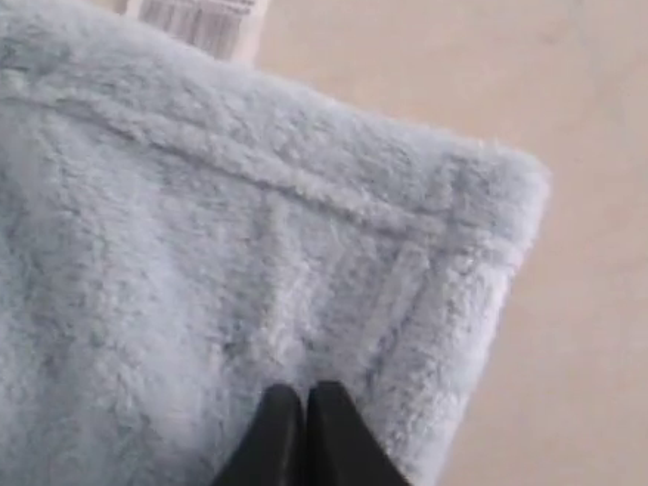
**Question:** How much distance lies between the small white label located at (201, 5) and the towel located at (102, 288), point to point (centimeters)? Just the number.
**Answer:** 6.7

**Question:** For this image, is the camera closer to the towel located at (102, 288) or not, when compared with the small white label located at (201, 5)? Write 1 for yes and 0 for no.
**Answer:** 1

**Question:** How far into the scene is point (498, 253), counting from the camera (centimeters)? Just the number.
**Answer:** 13.3

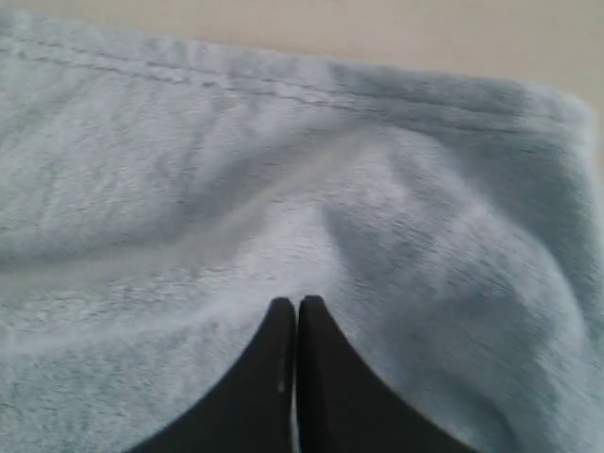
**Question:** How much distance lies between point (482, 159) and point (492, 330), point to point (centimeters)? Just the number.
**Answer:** 7.7

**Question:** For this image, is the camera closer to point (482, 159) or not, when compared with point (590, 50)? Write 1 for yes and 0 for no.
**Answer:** 1

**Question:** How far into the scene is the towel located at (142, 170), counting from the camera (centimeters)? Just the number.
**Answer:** 21.0

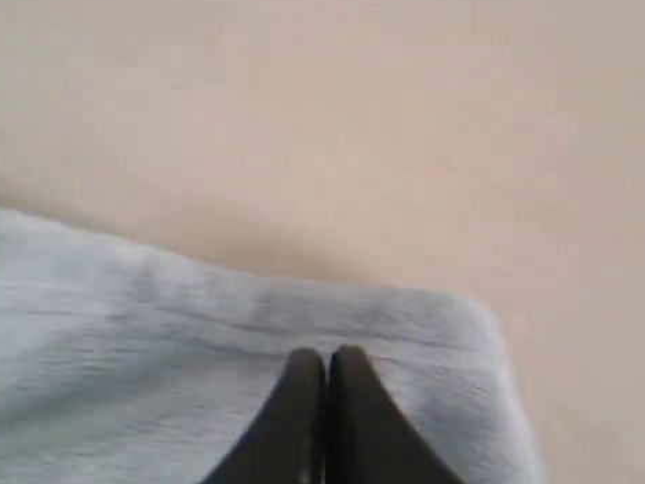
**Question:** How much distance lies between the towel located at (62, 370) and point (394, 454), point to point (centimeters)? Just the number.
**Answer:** 13.1

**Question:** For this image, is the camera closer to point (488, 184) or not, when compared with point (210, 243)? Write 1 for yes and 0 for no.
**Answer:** 0

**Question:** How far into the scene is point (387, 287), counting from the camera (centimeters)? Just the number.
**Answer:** 21.5

